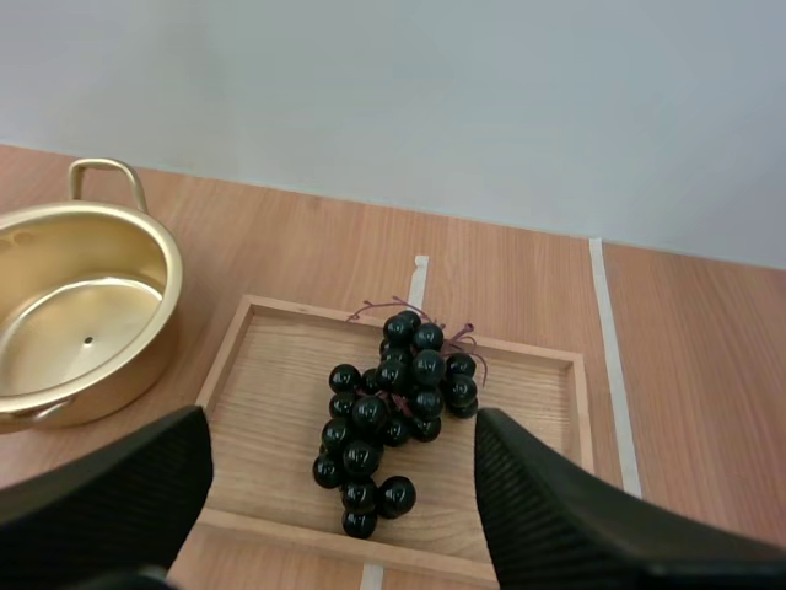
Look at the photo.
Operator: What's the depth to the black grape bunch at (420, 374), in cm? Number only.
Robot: 28.1
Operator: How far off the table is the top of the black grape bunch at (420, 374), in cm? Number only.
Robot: 7.2
